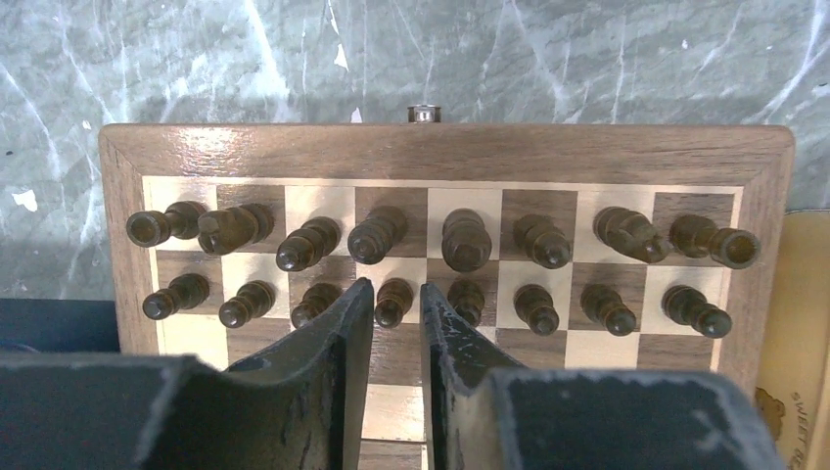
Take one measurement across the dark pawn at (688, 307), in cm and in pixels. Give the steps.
Physical span ≈ 2.7 cm
Edge pixels: (664, 294), (728, 330)
Span in the image = √((728 - 664)² + (330 - 294)²) = 73 px
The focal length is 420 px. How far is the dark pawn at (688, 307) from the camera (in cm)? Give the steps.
Distance = focal length · physical span / span in the image = 420 · 2.7 / 73 = 15.5 cm
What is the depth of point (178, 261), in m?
0.190
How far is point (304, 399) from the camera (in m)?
0.066
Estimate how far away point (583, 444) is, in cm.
3.1
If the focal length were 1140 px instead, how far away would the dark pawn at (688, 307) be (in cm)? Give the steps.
Distance = focal length · physical span / span in the image = 1140 · 2.7 / 73 = 42.2 cm
